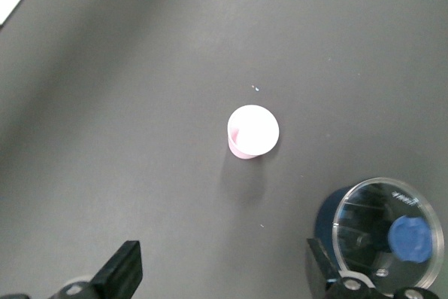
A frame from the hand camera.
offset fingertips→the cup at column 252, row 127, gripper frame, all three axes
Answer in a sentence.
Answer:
It's 2 cm to the right, 7 cm up and 29 cm forward.
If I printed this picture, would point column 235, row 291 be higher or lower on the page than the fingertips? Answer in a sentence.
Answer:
Point column 235, row 291 is lower in the picture.
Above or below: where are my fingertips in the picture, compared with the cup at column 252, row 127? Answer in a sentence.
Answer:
The fingertips appear below the cup at column 252, row 127 in the picture.
